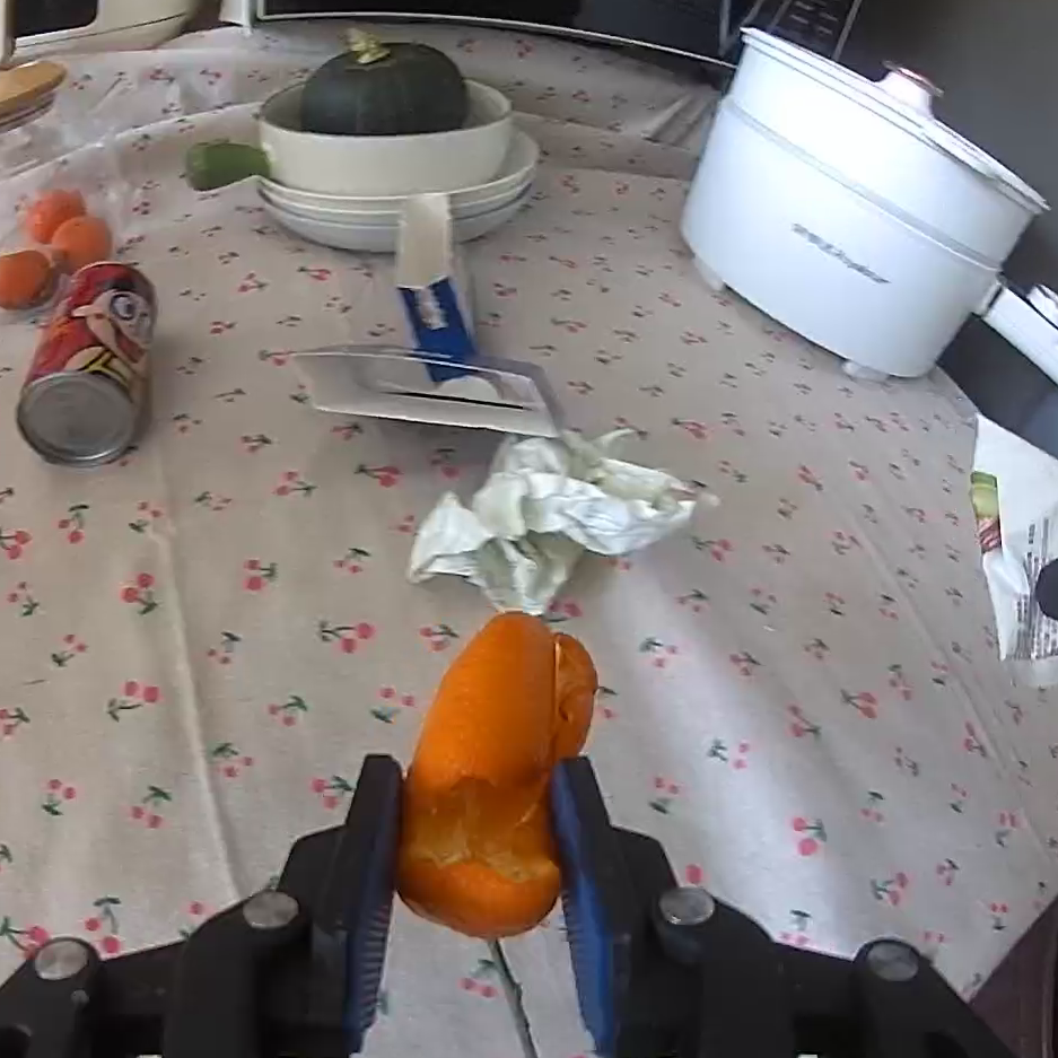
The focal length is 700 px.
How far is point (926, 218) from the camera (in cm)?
28.4
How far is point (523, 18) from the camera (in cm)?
34.5
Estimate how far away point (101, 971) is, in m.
0.065
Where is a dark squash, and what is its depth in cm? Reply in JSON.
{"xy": [382, 85], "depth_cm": 29.9}
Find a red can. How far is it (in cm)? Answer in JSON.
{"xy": [81, 405], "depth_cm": 22.9}
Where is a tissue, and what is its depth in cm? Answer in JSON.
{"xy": [551, 503], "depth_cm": 23.0}
